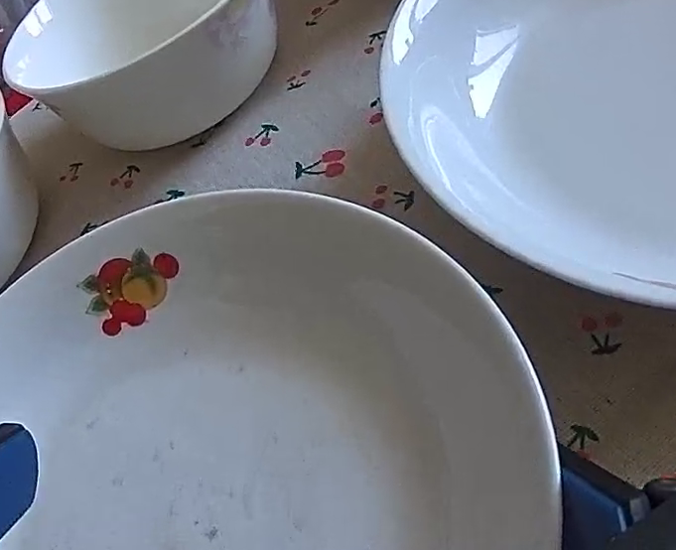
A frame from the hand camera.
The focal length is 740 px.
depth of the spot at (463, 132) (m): 0.20
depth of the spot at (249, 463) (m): 0.16
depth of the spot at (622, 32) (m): 0.23
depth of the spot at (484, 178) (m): 0.19
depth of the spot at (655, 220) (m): 0.19
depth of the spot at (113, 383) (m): 0.18
